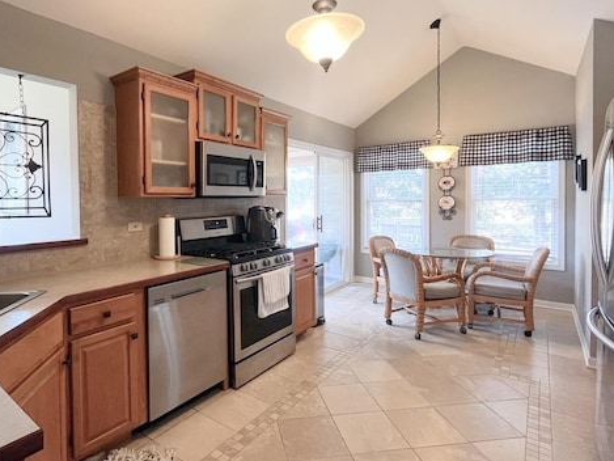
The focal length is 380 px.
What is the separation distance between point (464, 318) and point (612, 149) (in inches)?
95.6

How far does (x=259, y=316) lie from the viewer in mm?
2866

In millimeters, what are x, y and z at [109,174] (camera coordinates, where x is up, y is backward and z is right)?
(390, -2503, -1387)

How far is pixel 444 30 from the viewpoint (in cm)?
448

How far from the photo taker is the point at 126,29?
96.4 inches

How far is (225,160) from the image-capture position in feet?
9.97

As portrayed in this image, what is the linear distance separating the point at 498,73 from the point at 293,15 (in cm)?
311

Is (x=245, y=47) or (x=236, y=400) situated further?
(x=245, y=47)

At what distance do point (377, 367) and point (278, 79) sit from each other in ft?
9.29

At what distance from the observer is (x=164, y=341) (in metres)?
2.18

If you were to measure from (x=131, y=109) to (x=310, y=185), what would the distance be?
328 cm

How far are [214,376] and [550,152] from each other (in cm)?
441

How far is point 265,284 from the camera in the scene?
9.42 ft

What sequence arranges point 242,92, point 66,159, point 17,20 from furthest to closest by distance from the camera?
point 242,92
point 66,159
point 17,20

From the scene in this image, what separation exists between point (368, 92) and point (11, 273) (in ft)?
14.5

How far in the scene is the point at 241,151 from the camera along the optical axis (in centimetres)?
315

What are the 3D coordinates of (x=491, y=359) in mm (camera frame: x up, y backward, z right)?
(-1056, -3427, 1503)

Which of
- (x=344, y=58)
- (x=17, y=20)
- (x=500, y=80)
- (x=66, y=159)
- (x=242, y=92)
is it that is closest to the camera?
(x=17, y=20)

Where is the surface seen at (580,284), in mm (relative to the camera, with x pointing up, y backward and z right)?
(-514, -4103, 2643)

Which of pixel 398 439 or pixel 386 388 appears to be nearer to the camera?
pixel 398 439

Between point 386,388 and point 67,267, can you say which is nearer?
point 67,267

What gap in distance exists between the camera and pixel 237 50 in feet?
10.3

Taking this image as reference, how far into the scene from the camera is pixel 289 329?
331cm
